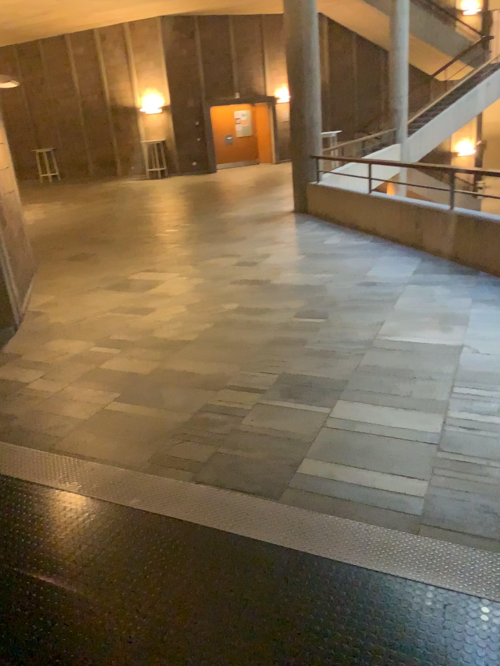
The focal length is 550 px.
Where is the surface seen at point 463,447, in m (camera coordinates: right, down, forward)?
(1.05, 0.60, 2.70)

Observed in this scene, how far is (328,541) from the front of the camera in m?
2.18

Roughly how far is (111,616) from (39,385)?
2.27 metres

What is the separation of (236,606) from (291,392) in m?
1.64

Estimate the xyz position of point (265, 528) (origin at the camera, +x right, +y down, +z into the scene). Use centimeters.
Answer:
(7, 84, 228)

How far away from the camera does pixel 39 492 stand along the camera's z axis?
2621mm

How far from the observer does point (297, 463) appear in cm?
272

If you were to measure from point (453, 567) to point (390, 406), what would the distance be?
4.03 feet

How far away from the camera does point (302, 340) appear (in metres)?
4.17

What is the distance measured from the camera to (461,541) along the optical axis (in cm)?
213

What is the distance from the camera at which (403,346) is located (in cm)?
390

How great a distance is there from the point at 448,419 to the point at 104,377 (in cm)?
226

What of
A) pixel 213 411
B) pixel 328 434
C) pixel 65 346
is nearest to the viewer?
pixel 328 434

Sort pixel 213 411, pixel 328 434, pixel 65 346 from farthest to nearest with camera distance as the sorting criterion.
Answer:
1. pixel 65 346
2. pixel 213 411
3. pixel 328 434

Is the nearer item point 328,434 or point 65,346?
point 328,434

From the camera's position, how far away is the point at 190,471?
272 cm

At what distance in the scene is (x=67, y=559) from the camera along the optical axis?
7.05 ft

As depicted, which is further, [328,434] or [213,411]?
[213,411]

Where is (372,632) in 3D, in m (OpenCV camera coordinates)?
(0.39, 0.98, 1.76)

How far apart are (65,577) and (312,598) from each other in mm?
919

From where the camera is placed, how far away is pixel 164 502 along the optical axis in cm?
249

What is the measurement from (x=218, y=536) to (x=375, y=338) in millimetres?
2248
